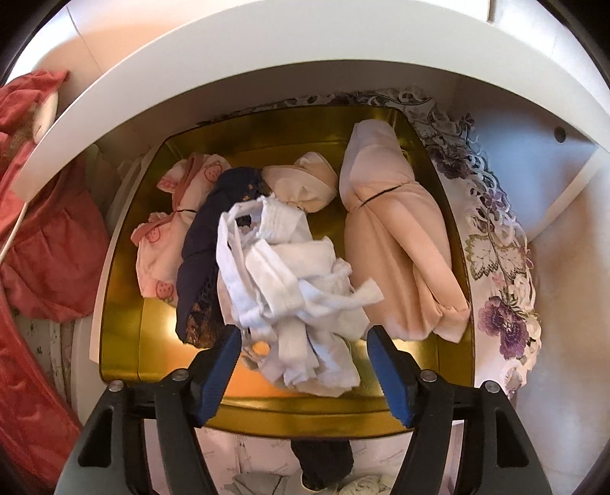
From the viewpoint of this shot, is the spot at (344, 411) under 0.3 m away? yes
Distance of the spot at (263, 95) from the lens? Answer in metres. 0.281
How much is the distance from the spot at (293, 111) to the spot at (263, 95)? Answer in metres. 0.106
